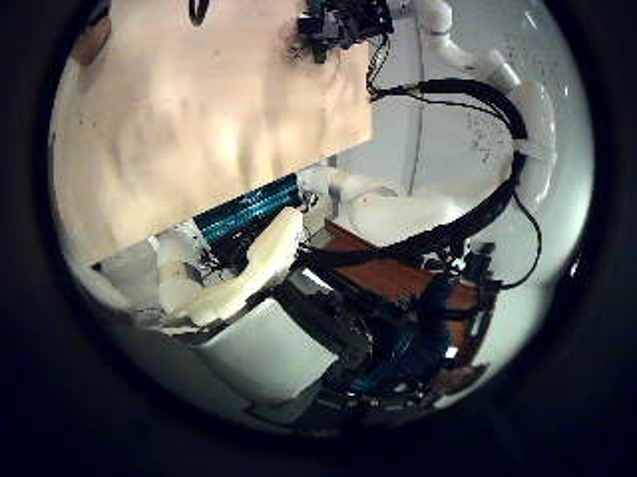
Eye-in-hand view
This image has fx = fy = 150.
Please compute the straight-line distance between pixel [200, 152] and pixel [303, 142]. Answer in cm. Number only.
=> 26.6
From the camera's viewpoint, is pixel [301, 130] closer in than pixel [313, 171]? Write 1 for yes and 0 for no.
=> 1
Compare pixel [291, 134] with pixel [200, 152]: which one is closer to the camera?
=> pixel [200, 152]
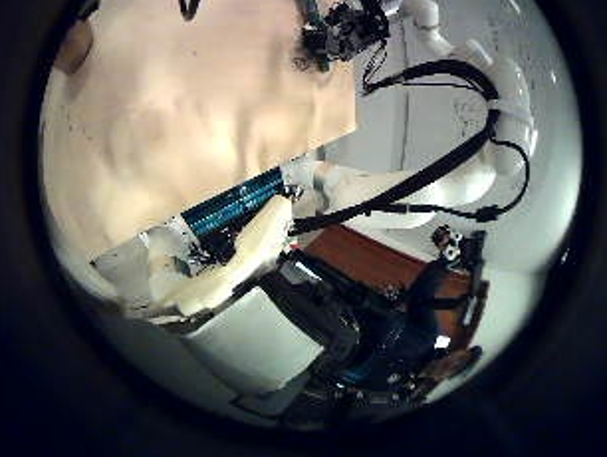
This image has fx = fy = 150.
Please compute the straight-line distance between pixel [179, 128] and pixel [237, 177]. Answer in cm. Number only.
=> 17.4
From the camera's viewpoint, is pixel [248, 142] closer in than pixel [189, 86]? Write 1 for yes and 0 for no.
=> 0
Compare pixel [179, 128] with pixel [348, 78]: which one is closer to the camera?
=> pixel [179, 128]
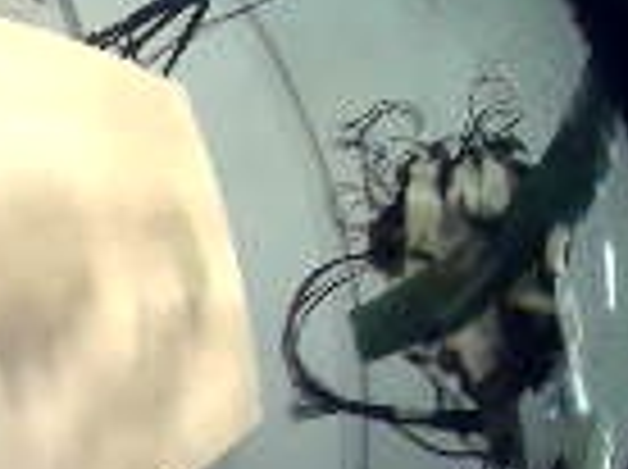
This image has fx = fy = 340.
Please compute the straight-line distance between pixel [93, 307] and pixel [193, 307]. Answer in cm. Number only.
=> 25.9
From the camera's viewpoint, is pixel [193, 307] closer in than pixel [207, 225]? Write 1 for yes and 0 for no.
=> 1
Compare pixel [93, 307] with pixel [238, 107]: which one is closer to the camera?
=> pixel [93, 307]
